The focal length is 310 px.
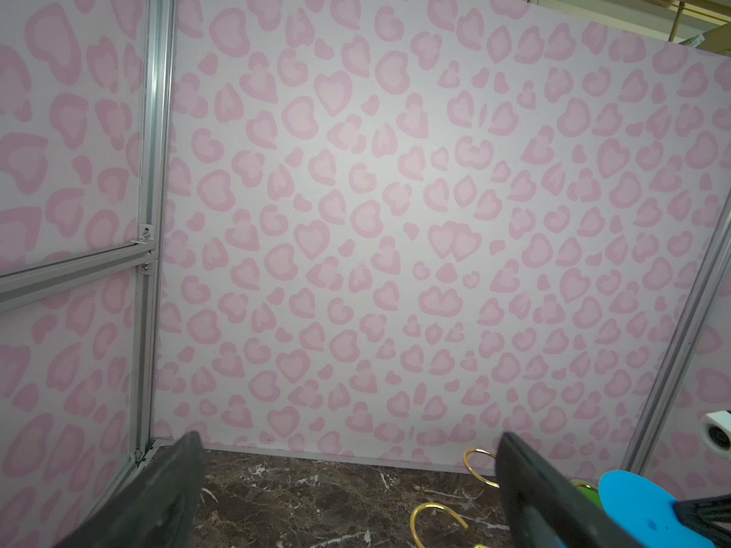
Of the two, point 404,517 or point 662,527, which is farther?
point 404,517

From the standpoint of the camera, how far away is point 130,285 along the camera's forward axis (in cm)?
53.9

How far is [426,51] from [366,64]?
0.12 metres

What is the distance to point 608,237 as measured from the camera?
2.378ft

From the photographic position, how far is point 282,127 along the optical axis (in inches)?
22.74

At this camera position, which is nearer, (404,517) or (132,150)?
(132,150)

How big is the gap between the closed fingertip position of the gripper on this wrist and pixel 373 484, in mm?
665

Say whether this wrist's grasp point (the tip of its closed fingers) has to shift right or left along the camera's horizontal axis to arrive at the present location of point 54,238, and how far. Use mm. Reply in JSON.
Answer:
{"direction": "left", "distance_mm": 393}

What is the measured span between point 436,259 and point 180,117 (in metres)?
0.56

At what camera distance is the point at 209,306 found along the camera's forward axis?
0.62 m

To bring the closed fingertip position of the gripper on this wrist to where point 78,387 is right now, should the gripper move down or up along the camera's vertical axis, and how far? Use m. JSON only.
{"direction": "down", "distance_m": 0.114}

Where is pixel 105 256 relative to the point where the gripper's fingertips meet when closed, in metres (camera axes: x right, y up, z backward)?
(-0.367, 0.074, -0.324)

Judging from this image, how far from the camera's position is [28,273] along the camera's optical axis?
313 millimetres

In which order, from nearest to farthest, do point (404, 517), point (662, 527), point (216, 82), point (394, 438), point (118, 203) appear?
1. point (662, 527)
2. point (118, 203)
3. point (216, 82)
4. point (404, 517)
5. point (394, 438)

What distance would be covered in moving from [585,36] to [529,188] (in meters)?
0.28

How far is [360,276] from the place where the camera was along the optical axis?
65.8 cm

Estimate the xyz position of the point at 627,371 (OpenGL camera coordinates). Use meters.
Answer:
(0.642, -0.224, -0.799)

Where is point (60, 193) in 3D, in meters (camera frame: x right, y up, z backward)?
(-0.391, 0.096, -0.368)

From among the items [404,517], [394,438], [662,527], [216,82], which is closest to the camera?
[662,527]

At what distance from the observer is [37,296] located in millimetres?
313

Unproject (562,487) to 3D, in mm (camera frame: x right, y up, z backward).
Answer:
(44, -45, -72)

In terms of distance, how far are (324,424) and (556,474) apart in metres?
0.71

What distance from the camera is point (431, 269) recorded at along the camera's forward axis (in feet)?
2.23

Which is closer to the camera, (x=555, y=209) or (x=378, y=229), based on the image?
(x=378, y=229)

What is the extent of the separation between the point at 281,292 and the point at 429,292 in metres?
0.32

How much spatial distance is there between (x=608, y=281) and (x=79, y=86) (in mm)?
1029

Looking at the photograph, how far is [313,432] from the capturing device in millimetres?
707
